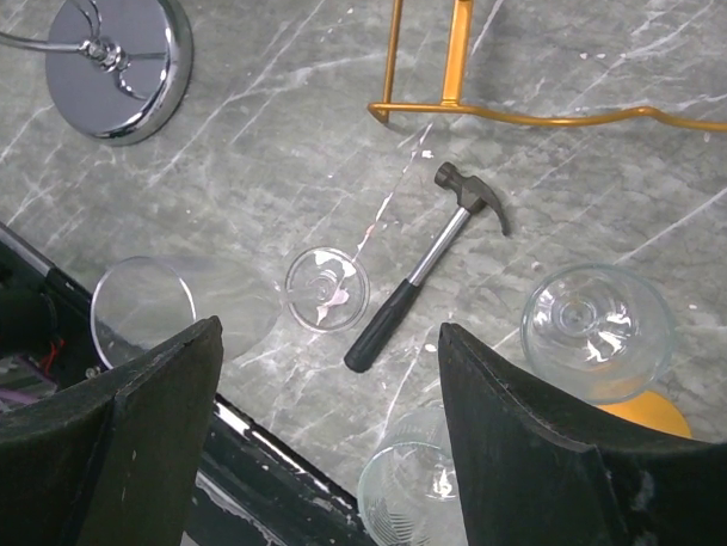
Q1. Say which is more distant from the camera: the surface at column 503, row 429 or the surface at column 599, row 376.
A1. the surface at column 599, row 376

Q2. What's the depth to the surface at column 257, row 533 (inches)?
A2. 16.8 inches

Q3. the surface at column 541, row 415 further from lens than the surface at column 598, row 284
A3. no

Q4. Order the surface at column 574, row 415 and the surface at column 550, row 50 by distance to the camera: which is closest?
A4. the surface at column 574, row 415

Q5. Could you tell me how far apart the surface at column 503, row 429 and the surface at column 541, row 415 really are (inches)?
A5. 0.3 inches

